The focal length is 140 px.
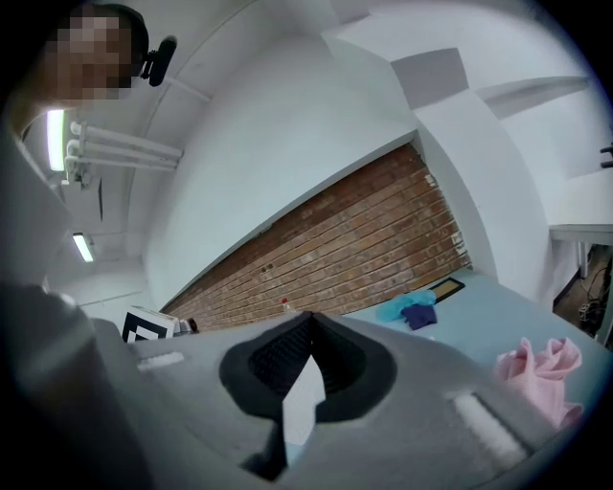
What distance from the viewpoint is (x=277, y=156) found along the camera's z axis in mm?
713

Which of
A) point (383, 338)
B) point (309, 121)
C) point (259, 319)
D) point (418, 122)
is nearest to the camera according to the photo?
point (383, 338)

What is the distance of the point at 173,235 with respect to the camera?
134.9 cm

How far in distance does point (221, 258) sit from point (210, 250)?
120mm

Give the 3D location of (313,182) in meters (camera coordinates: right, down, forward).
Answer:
(0.019, -0.273, 0.645)

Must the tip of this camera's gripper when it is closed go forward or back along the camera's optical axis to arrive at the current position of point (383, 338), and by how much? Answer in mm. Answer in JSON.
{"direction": "back", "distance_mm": 42}

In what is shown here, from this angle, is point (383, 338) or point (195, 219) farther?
point (195, 219)

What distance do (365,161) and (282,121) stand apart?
53.3 centimetres

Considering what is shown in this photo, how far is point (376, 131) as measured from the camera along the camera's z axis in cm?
51.4

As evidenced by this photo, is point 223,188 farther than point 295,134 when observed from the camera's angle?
Yes

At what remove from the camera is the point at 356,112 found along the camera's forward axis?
21.06 inches

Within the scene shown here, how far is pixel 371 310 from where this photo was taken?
0.67 m

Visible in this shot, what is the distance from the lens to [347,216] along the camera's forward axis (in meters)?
0.73

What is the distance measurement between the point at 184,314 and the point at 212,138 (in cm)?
255.9

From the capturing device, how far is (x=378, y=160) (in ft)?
2.10

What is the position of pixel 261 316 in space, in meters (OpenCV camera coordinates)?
(-0.369, 0.586, 1.024)

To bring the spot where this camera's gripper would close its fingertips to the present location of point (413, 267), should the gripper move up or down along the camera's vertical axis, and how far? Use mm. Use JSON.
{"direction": "down", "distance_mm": 77}

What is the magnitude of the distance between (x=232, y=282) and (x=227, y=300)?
223 millimetres

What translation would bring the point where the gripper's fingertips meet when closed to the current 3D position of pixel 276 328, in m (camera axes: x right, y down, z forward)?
(-0.012, -0.002, -0.032)

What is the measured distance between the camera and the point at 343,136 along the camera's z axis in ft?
1.88

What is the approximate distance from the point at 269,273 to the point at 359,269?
1.915 ft

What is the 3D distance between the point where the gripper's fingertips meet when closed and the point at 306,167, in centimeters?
68.1

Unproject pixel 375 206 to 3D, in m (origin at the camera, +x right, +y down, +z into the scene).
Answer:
(0.327, -0.172, 0.670)

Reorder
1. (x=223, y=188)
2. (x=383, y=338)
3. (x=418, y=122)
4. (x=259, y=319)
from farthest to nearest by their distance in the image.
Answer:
(x=259, y=319), (x=223, y=188), (x=418, y=122), (x=383, y=338)

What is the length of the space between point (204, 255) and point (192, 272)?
14.71 inches

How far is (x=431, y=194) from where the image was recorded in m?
0.56

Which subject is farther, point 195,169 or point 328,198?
point 195,169
